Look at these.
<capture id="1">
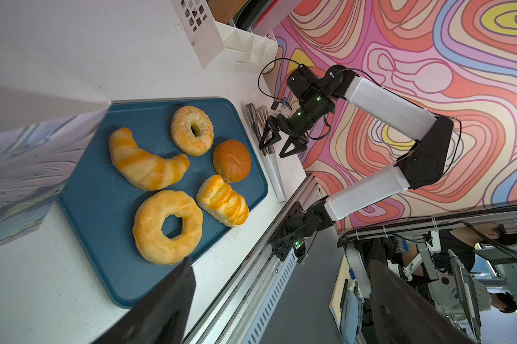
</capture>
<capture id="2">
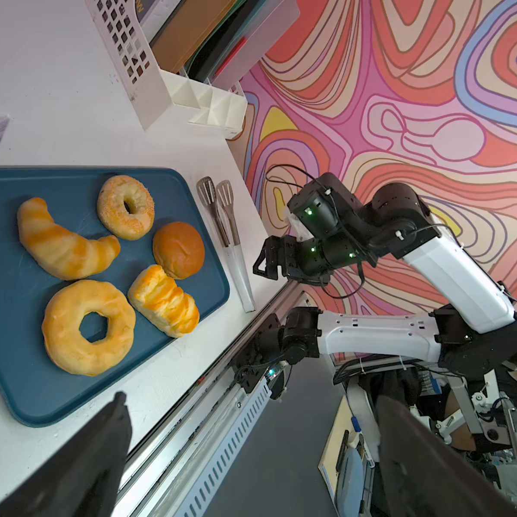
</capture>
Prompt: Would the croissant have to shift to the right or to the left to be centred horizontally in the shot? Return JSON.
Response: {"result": "right"}

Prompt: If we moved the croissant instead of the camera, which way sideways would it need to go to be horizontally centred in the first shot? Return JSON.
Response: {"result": "right"}

